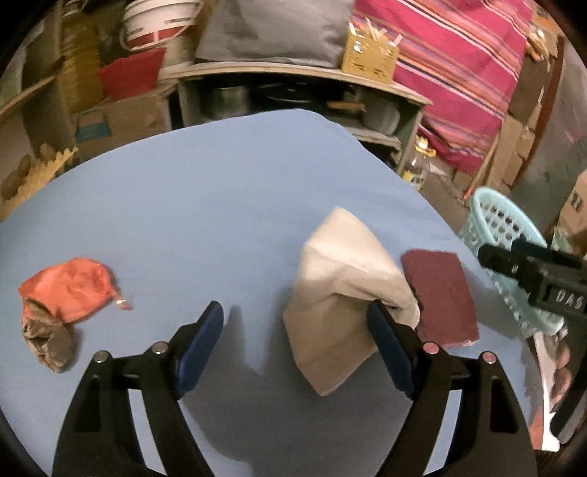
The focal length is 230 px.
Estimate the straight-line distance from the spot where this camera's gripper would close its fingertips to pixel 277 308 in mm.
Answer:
18

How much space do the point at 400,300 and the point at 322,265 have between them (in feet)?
0.165

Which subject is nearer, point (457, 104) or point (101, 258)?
point (101, 258)

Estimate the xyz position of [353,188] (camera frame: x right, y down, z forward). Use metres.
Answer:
(0.063, -0.055, 0.229)

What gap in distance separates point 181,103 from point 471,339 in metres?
0.768

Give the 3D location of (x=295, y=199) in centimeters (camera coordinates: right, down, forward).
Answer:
(0.1, -3.9, 20.9)

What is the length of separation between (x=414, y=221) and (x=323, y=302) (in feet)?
0.480

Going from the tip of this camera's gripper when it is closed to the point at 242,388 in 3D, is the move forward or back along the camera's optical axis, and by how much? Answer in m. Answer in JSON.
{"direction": "back", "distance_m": 0.023}

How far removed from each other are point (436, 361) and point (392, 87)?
2.285ft

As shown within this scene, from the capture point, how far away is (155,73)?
1.392 ft

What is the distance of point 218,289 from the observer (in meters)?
0.146

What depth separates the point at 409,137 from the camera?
25.36 inches

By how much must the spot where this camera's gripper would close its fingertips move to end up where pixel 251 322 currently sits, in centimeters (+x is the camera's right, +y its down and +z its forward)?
(-2.6, 1.7, 0.4)

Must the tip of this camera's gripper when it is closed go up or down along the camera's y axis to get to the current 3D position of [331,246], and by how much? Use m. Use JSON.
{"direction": "up", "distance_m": 0.031}

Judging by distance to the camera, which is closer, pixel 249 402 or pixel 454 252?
pixel 249 402

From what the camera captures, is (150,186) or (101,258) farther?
(150,186)

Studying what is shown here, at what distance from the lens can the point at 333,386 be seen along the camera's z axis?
0.334 feet

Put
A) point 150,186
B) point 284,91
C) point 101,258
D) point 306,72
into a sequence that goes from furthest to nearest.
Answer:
1. point 284,91
2. point 306,72
3. point 150,186
4. point 101,258

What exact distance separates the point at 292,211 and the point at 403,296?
4.68 inches

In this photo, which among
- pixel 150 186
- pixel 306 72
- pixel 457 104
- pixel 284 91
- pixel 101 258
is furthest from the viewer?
pixel 457 104

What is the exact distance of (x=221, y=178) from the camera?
0.720 ft

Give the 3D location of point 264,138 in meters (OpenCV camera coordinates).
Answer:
(-0.040, -0.139, 0.281)

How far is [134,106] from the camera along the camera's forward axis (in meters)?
0.387

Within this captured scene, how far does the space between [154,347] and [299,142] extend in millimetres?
284

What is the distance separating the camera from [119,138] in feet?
1.432

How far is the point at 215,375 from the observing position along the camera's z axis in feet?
0.359

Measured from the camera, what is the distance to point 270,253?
16.9 centimetres
